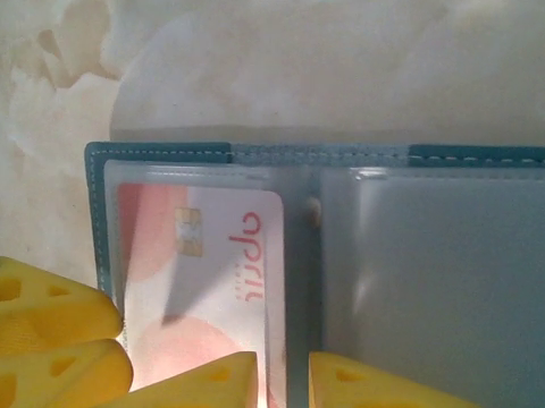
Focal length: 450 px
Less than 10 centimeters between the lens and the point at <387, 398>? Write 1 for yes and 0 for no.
1

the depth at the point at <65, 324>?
11.9 centimeters

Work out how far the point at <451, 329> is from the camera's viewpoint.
8.0 centimeters

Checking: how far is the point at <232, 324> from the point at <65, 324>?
5.0 centimeters

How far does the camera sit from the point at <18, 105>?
16.9 centimeters

